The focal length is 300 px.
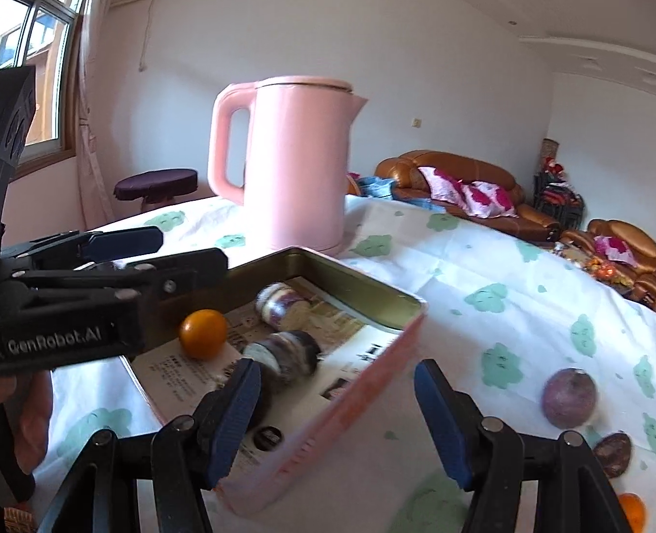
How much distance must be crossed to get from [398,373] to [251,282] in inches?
6.08

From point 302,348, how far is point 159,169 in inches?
95.11

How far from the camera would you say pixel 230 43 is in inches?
69.62

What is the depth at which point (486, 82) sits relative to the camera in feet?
8.684

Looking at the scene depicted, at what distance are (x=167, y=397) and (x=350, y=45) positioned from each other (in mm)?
2825

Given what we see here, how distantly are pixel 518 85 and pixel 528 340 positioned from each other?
13.800 feet

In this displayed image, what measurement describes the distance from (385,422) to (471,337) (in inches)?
5.55

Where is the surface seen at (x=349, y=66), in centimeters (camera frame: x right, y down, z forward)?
(17.7, -176.5, 219.0)

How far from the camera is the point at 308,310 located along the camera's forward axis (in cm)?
25.0

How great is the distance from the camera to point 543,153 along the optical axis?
133.00 inches

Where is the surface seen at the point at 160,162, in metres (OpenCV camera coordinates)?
(-1.326, -0.843, 1.998)

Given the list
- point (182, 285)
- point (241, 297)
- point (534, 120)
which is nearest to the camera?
point (182, 285)

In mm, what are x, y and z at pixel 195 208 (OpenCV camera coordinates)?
(-221, -99, 457)

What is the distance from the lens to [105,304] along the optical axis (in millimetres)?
69

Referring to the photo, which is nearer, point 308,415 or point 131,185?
point 308,415

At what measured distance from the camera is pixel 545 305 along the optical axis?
0.309 m

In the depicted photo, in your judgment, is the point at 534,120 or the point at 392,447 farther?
the point at 534,120

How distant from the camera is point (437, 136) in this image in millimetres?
2774

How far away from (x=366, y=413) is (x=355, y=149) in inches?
104.93

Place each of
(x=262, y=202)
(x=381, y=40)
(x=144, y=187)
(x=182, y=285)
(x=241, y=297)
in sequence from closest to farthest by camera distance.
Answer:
(x=182, y=285)
(x=241, y=297)
(x=262, y=202)
(x=144, y=187)
(x=381, y=40)

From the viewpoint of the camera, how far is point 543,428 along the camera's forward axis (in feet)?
0.527

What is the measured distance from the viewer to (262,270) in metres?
0.278

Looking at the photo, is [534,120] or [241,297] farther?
[534,120]
